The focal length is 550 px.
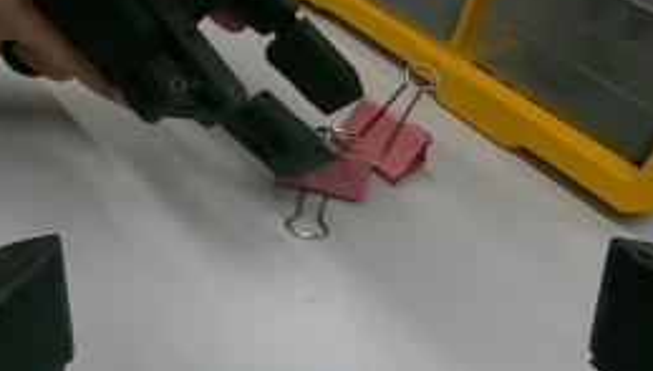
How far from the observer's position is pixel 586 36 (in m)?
0.275

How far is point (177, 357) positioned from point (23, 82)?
6.94 inches

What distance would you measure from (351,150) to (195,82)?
0.356 feet

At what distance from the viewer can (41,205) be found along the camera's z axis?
0.209m

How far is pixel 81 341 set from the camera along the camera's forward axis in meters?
0.168

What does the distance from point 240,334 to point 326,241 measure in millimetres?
59

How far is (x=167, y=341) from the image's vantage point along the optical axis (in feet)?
0.575

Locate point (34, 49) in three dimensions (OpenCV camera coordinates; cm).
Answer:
(-11.5, -5.4, 21.1)

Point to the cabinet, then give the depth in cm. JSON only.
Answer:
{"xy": [558, 135], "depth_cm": 28.5}

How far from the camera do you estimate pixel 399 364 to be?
0.620 ft

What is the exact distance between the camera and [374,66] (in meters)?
0.353

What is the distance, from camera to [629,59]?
0.264 m

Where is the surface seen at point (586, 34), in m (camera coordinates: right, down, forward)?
(0.123, -0.071, 0.275)

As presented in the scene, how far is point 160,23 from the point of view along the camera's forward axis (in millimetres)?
173

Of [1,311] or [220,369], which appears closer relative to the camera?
[1,311]

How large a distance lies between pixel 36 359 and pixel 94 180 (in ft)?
0.541

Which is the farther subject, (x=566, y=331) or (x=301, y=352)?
(x=566, y=331)
